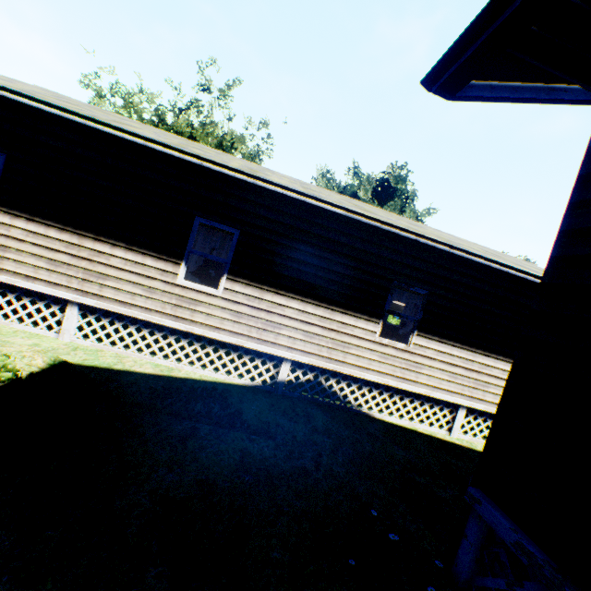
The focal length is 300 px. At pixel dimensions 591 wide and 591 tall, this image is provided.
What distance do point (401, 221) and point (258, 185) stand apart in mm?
4919

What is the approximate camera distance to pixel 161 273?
676 cm

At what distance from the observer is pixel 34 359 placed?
13.4 ft

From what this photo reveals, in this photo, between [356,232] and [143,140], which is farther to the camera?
[356,232]

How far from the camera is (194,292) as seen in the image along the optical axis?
689 centimetres

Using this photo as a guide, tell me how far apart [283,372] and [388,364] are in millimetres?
2708

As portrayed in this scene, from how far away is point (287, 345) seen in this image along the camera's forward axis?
7.27 meters

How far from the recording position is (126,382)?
222 inches

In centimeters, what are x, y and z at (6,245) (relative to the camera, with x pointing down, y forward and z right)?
(-108, 632, -619)

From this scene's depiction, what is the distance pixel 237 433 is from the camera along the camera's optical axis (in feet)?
12.0

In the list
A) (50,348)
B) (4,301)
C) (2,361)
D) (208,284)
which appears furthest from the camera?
(208,284)

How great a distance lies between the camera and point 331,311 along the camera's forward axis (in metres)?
7.33

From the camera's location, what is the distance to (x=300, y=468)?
11.0ft

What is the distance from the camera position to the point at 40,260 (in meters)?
6.43

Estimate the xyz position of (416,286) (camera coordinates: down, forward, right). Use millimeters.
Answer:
(-224, 7555, 3081)

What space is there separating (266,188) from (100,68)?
92.9 feet

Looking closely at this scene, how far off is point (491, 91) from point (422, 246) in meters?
4.50

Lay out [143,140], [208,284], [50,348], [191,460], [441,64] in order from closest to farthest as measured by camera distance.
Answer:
[441,64], [191,460], [143,140], [50,348], [208,284]

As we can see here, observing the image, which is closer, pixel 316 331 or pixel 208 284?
pixel 316 331

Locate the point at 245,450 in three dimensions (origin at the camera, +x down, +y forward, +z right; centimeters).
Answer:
(177, 338, -58)

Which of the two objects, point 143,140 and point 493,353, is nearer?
point 143,140

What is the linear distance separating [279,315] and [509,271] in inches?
206

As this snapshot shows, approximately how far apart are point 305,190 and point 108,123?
12.5ft
